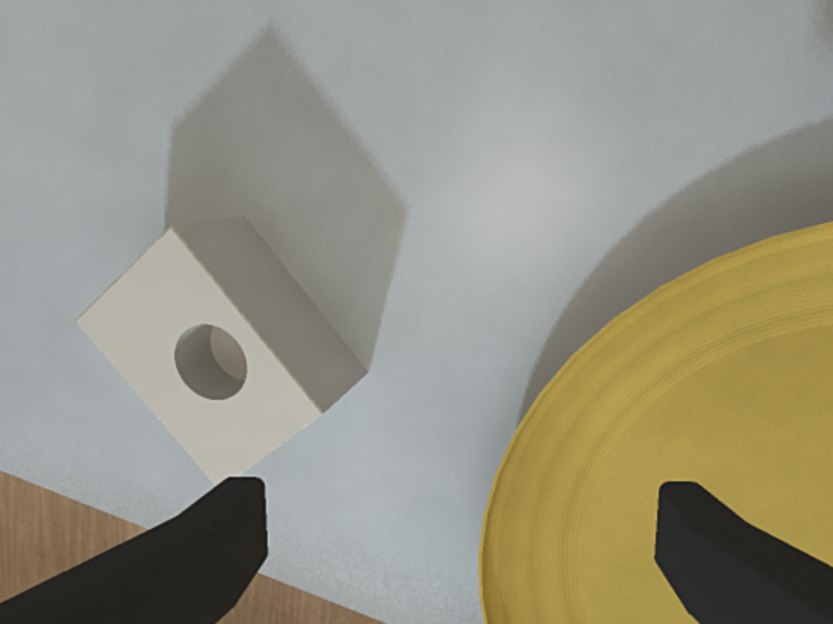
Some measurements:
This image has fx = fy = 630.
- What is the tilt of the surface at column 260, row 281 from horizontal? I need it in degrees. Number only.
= 90
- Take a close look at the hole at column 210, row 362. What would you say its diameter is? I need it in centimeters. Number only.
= 2.3
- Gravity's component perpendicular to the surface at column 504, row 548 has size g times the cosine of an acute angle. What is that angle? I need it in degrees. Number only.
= 31
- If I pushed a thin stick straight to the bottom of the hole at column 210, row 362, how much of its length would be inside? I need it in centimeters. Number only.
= 1.9
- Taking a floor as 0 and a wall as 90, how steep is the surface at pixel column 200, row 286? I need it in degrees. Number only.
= 0
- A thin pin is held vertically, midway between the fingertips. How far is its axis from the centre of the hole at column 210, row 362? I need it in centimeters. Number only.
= 8.4
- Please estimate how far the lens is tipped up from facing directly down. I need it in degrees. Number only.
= 19
